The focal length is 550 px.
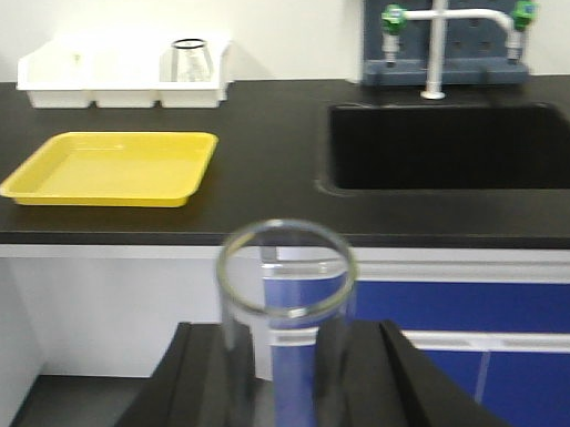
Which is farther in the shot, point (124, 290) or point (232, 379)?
point (124, 290)

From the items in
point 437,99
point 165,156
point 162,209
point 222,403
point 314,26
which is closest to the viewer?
point 222,403

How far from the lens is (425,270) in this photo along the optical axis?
0.862 meters

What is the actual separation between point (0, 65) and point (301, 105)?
0.830 m

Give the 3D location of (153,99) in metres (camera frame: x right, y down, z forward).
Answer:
(-0.308, -0.269, 1.289)

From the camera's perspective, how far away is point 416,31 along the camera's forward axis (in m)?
1.350

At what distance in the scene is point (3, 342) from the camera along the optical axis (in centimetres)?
137.0

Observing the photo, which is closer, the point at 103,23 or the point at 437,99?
the point at 437,99

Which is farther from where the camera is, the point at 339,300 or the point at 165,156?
the point at 165,156

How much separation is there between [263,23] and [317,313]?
138.0cm

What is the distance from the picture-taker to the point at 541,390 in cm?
97.9

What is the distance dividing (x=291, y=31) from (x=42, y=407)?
1.205m

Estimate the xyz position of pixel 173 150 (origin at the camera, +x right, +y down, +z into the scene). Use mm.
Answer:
(-219, -124, 1076)

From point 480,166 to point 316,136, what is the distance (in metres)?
0.448

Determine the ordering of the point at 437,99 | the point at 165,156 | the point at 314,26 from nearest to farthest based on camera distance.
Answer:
the point at 165,156, the point at 437,99, the point at 314,26

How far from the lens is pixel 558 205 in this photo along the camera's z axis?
2.840 feet

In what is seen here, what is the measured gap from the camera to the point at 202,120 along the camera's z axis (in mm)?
1216

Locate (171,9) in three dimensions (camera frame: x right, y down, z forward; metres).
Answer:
(-0.284, -0.511, 1.376)

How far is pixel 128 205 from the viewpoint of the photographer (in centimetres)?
88.5

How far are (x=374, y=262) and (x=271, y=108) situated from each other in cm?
55.1

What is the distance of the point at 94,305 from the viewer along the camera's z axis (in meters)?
1.438

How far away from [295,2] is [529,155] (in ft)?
2.187

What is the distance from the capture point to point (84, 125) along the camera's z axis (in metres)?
1.207
